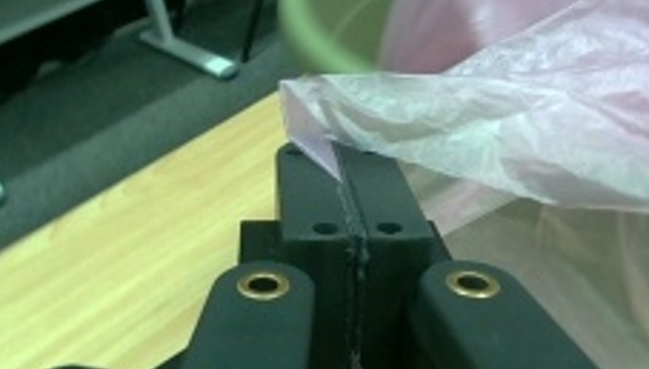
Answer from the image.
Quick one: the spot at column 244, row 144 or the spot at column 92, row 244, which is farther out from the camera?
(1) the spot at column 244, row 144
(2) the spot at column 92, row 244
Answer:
1
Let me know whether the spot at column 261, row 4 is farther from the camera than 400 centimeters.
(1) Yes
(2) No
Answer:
2
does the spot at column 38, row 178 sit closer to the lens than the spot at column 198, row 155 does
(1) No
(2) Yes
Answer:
1
